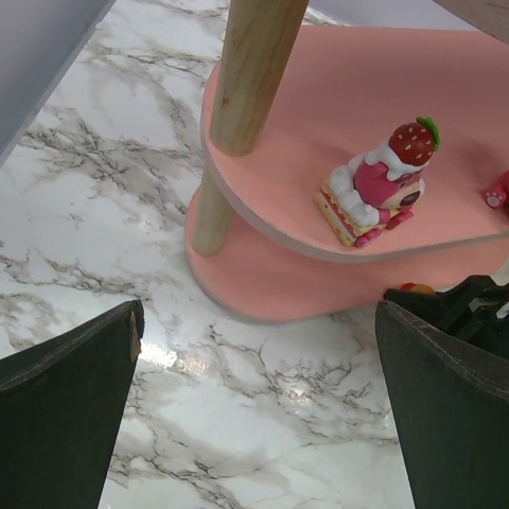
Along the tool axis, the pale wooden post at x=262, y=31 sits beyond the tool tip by 0.096 metres.
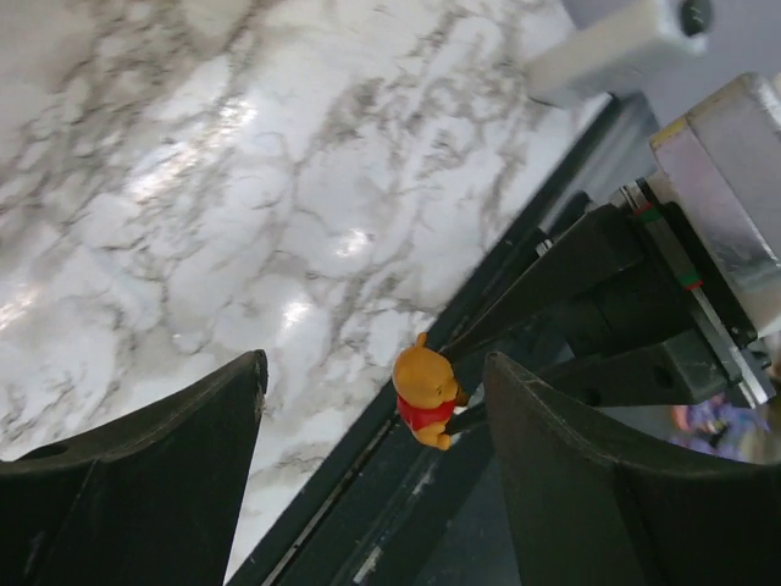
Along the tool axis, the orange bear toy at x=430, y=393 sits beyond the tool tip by 0.014 metres.
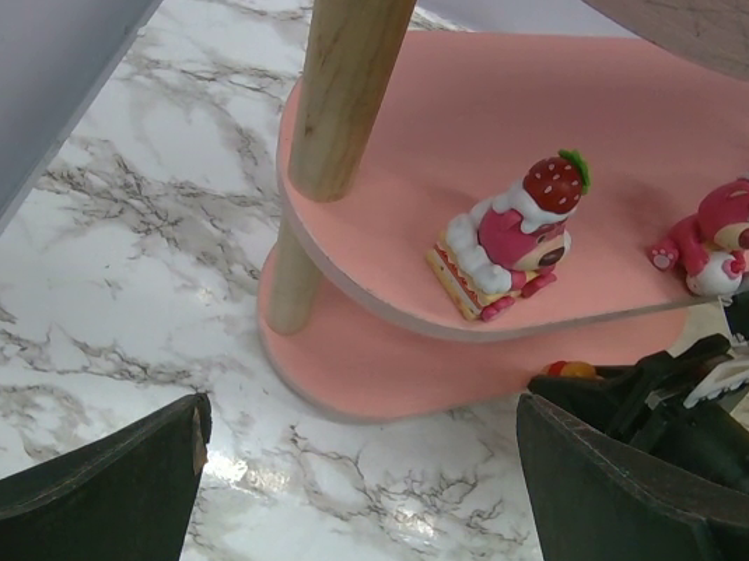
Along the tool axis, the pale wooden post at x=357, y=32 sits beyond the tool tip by 0.097 metres.
